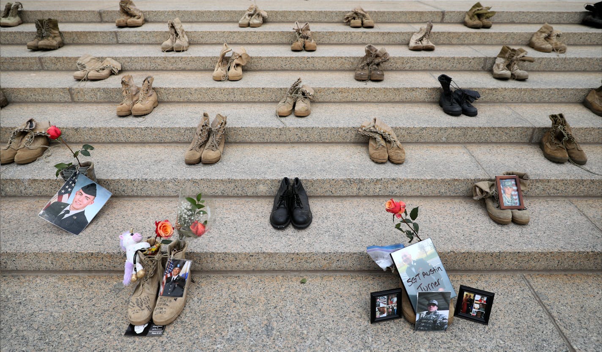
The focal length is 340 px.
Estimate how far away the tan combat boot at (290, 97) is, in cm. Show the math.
Opposite edges: (300, 77), (280, 116)
Physical size ≈ 43.8 cm
Size in the image = √((300 − 280)² + (116 − 77)²) = 44 px
Depth = focal length × physical size ÷ size in the image = 340 × 43.8 ÷ 44 = 338.5 cm
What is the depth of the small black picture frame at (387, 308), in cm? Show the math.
Opposite edges: (385, 290), (385, 320)
Physical size ≈ 18.5 cm
Size in the image = 320 − 290 = 30 px
Depth = focal length × physical size ÷ size in the image = 340 × 18.5 ÷ 30 = 209.7 cm
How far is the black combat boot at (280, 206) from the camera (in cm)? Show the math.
Opposite edges: (283, 178), (281, 229)
Physical size ≈ 38.9 cm
Size in the image = √((283 − 281)² + (229 − 178)²) = 51 px
Depth = focal length × physical size ÷ size in the image = 340 × 38.9 ÷ 51 = 259.3 cm
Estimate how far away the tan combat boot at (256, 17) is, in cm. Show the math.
Opposite edges: (262, 9), (253, 27)
Physical size ≈ 27.8 cm
Size in the image = √((262 − 253)² + (27 − 9)²) = 20 px
Depth = focal length × physical size ÷ size in the image = 340 × 27.8 ÷ 20 = 472.6 cm
